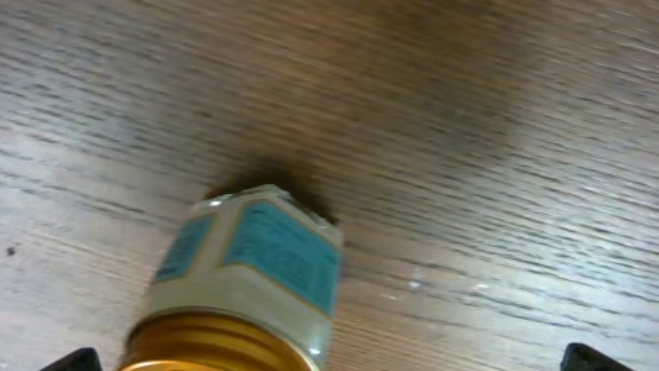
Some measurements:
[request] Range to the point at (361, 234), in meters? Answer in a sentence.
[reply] The distance between the lens and the point at (361, 234) is 0.125 m.
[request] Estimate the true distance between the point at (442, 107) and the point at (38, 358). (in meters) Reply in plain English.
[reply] Straight-line distance, the point at (442, 107) to the point at (38, 358): 0.173 m.
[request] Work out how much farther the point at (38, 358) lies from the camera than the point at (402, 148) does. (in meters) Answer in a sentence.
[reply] Compared with the point at (402, 148), the point at (38, 358) is farther from the lens by 0.066 m.
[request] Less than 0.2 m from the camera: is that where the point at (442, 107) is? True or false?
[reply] true
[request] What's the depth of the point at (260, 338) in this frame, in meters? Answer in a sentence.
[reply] From the lens, the point at (260, 338) is about 0.085 m away.
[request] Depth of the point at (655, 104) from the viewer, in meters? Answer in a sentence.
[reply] The distance from the camera to the point at (655, 104) is 0.097 m.
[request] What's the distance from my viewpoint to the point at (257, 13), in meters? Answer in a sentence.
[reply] Looking through the camera, the point at (257, 13) is about 0.098 m away.
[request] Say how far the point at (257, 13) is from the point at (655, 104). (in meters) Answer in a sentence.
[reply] A straight line from the point at (257, 13) to the point at (655, 104) would be 0.084 m long.
